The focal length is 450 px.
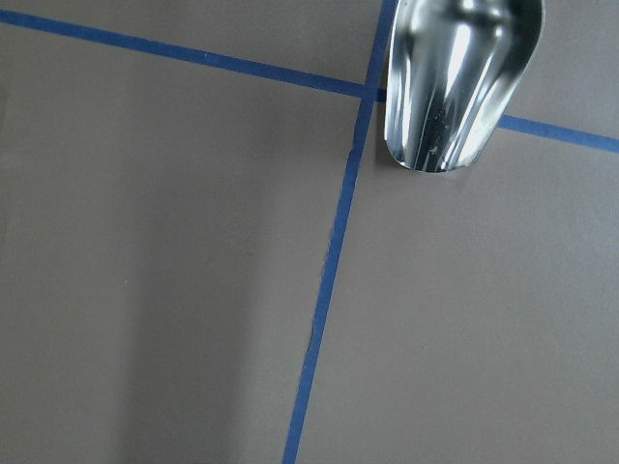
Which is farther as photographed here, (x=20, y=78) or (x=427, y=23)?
(x=20, y=78)

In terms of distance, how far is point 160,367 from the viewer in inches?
13.69

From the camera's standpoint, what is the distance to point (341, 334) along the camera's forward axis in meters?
0.346

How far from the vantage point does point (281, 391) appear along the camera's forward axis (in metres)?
0.348

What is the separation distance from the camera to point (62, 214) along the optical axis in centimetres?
34.2

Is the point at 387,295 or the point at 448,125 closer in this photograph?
the point at 448,125

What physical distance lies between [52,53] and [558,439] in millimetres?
490

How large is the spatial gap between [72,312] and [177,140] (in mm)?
156

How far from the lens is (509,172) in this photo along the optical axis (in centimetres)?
33.9

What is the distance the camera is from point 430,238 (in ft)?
1.121

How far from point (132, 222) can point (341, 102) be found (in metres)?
0.184

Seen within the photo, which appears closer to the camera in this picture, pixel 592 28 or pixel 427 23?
pixel 427 23

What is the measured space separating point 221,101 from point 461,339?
0.850 feet

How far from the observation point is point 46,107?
0.338 m

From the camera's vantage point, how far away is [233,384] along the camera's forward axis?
0.348m

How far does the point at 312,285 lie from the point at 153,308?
0.125 m

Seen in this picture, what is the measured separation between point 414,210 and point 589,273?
0.144 meters

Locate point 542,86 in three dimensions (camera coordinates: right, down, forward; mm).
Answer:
(174, -108, 336)

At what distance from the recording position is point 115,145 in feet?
1.112

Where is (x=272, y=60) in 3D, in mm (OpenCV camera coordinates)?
(-29, -128, 336)

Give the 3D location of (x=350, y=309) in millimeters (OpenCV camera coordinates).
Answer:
(31, 61, 345)
